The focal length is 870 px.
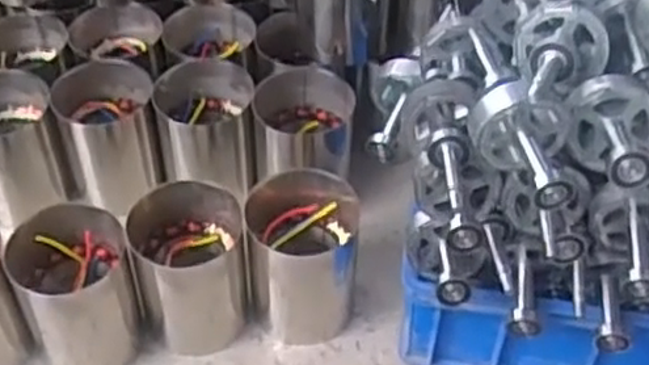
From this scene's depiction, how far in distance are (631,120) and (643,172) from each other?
68mm

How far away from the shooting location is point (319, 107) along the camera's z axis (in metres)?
1.083

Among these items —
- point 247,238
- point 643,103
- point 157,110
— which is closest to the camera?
point 643,103

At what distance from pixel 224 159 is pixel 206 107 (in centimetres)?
8.9

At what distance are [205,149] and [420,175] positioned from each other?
1.138ft

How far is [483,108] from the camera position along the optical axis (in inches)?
27.62

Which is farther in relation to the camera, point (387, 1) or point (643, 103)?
point (387, 1)

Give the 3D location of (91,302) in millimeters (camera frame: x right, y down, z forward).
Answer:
(-236, 121, 873)

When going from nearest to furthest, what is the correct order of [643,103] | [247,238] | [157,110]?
[643,103], [247,238], [157,110]

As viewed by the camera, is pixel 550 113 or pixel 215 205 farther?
pixel 215 205

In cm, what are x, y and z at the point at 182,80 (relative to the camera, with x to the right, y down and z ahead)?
(-17.3, -12.4, 106.2)

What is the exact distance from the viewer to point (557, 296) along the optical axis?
0.868 meters

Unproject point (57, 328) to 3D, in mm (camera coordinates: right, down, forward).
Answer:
(-275, 150, 885)

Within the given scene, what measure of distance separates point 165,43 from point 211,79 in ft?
0.290

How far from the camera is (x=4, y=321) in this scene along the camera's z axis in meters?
0.902

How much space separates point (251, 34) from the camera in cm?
112.7

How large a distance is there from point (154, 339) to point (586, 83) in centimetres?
53.2

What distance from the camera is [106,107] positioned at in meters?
1.086

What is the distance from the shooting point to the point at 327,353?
963mm

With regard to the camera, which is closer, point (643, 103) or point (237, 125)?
point (643, 103)

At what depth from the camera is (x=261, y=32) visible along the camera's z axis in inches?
45.67

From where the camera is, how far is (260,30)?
115.6 cm

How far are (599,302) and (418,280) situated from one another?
173 millimetres
